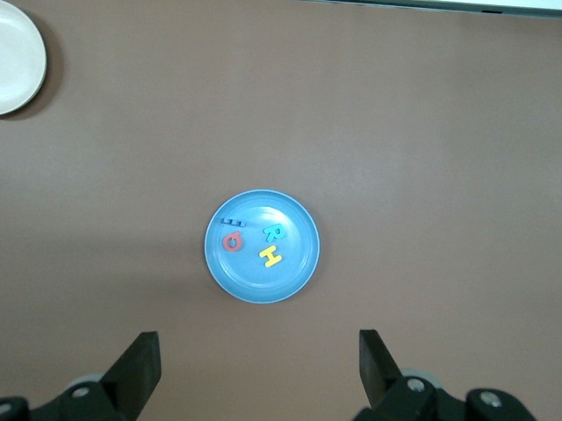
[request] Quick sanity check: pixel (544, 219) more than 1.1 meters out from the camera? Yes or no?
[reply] no
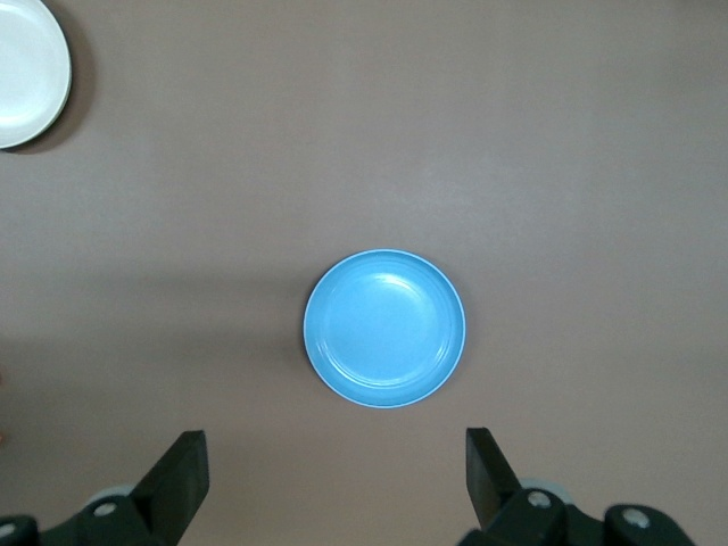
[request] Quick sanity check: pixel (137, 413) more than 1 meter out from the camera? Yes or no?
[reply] no
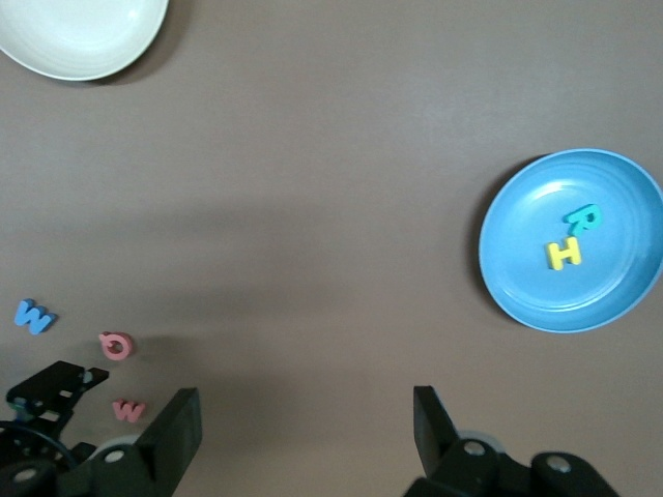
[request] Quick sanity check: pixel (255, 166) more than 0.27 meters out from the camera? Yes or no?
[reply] yes
